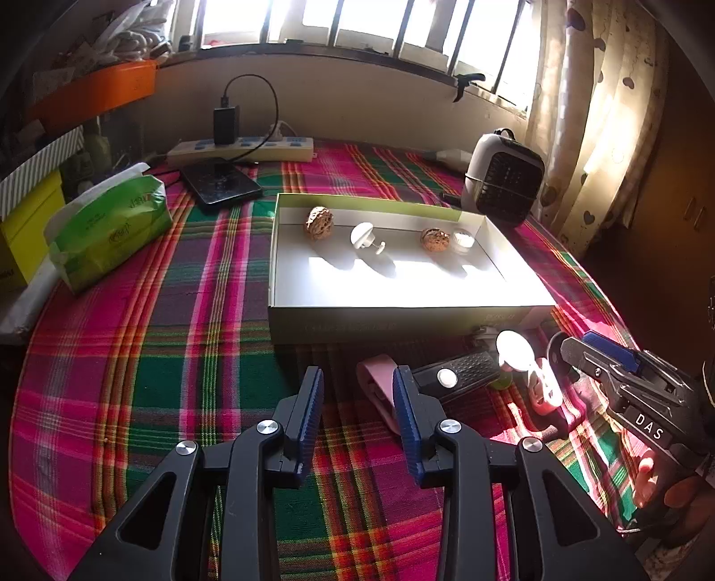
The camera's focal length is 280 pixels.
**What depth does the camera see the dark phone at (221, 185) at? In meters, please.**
0.290 meters.

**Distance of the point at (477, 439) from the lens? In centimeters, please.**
Estimated at 7.0 centimeters.

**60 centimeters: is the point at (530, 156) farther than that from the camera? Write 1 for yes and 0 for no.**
0

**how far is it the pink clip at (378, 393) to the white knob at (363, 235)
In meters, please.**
I'd say 0.142 meters.

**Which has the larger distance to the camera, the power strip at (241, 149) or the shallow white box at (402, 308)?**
The more distant is the power strip.

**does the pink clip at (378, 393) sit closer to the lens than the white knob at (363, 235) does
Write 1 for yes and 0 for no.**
1

